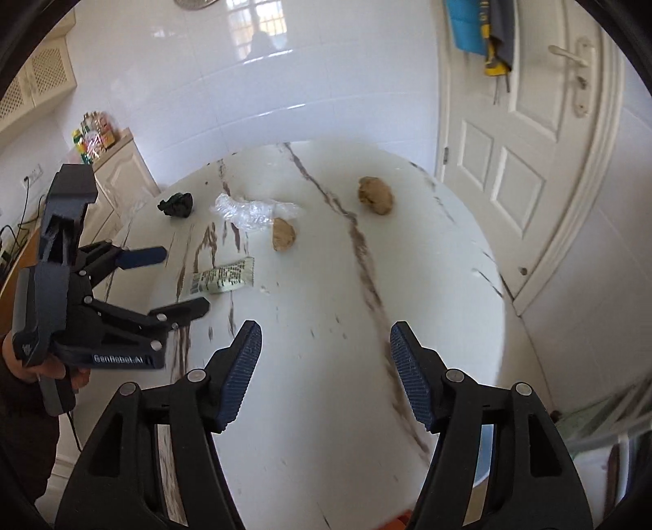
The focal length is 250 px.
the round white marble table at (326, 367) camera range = 15.7 centimeters
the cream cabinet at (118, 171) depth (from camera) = 90.2 centimeters
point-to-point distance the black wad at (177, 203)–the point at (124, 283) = 13.5 centimeters
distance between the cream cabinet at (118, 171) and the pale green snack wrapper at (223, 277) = 126.7 centimeters
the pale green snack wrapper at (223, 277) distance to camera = 22.3 centimeters
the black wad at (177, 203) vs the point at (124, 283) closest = The point at (124, 283)
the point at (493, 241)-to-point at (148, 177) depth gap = 20.7 centimeters
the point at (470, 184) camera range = 105.0 centimeters
